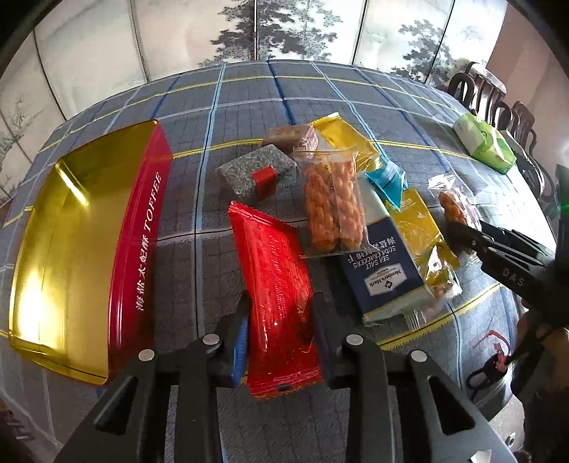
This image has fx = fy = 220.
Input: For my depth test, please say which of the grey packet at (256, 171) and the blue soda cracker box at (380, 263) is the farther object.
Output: grey packet
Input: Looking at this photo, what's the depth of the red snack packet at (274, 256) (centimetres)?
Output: 11.8
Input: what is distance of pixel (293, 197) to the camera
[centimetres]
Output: 18.7
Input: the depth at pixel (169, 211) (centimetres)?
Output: 17.5
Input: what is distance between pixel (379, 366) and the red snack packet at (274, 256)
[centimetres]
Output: 7.7
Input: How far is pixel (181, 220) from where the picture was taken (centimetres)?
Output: 17.1
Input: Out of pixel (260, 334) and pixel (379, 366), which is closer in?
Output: pixel (379, 366)
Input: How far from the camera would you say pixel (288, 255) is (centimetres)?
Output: 12.8
